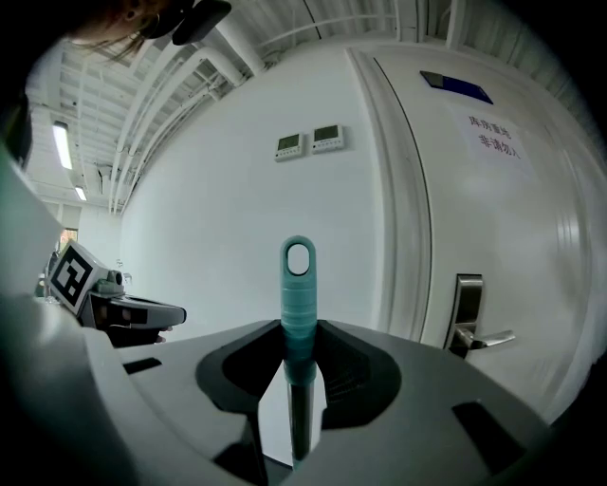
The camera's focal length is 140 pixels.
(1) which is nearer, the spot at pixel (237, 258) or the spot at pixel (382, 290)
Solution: spot at pixel (382, 290)
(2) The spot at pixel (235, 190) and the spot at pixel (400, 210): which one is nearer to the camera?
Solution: spot at pixel (400, 210)
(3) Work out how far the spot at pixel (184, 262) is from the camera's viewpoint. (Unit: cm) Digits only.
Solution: 56.1
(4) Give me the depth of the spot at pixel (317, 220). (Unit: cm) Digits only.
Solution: 33.9
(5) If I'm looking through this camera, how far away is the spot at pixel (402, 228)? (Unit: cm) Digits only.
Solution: 24.7
